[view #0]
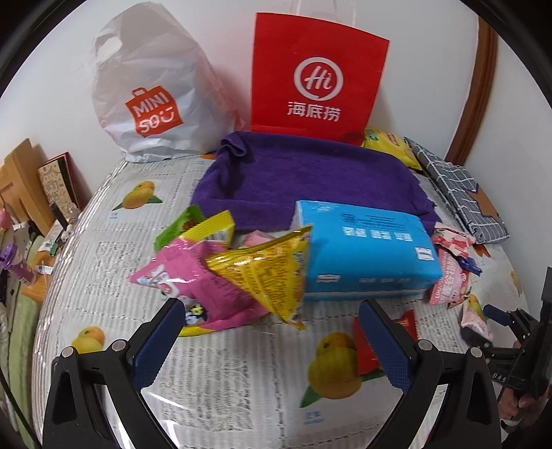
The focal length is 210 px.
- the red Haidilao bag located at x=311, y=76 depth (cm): 27.3
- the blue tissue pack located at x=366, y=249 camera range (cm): 16.8
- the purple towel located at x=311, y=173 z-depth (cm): 33.4
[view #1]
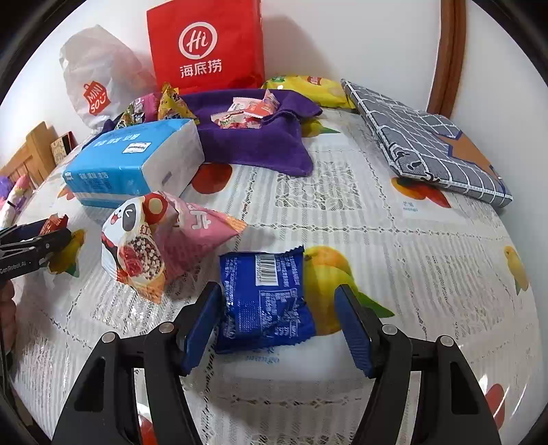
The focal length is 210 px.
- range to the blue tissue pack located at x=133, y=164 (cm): 12.3
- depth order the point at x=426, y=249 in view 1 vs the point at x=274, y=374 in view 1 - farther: point at x=426, y=249 in view 1
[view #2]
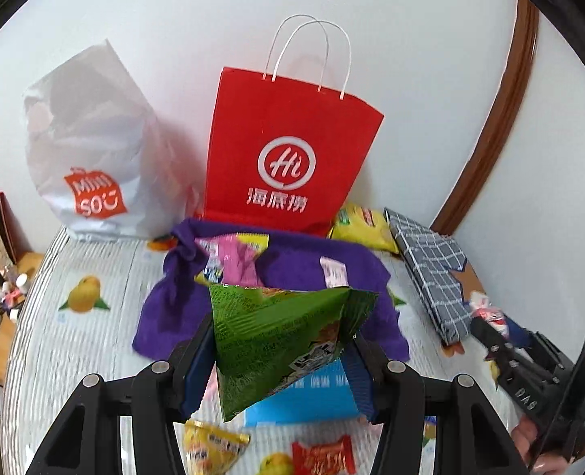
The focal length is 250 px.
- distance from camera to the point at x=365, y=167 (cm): 53.1
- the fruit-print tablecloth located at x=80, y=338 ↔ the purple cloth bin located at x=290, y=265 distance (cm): 34.0
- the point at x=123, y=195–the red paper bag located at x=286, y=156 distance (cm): 23.4
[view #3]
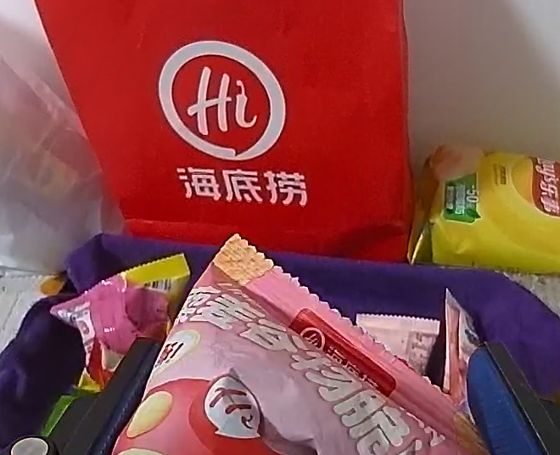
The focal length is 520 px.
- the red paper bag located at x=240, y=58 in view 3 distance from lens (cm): 28.6
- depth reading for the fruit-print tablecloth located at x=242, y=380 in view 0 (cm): 14.4
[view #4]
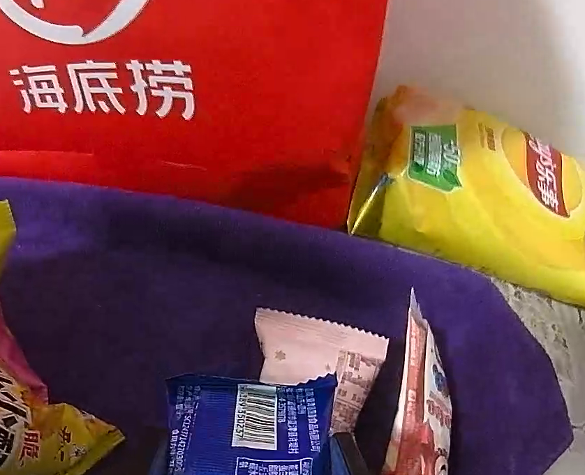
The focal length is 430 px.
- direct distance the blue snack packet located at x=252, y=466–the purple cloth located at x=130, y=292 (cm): 12.3
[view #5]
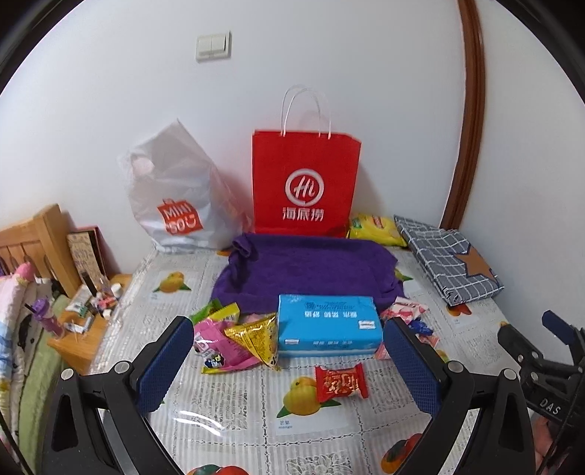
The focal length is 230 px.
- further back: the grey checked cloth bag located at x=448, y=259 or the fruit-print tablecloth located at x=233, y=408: grey checked cloth bag
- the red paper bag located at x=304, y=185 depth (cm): 48.7
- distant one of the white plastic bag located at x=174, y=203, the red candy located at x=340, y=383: white plastic bag
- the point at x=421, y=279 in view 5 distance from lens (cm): 48.1
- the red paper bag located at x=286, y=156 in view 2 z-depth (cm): 34.1
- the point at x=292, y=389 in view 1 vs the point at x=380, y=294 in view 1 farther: point at x=380, y=294 in view 1
